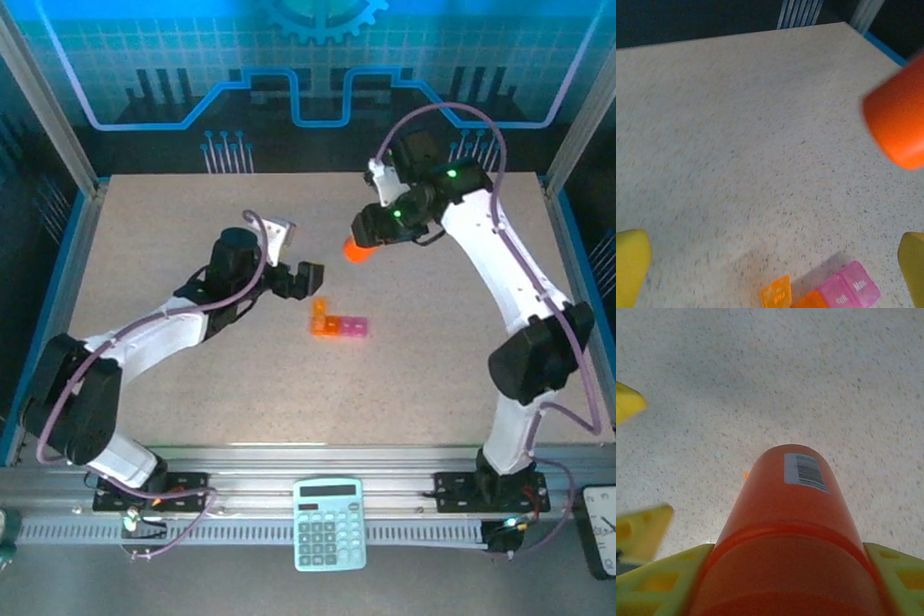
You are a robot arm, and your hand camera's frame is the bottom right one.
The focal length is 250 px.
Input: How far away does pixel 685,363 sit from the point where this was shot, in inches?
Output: I'd say 15.5 inches.
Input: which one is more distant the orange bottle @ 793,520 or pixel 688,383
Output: Pixel 688,383 is the farther one.
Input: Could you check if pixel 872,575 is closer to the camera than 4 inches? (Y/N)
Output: Y
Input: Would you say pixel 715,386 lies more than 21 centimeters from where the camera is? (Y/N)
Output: Y
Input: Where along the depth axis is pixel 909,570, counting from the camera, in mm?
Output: Pixel 909,570 sits about 68 millimeters away.
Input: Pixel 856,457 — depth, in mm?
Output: I'd say 309 millimeters.
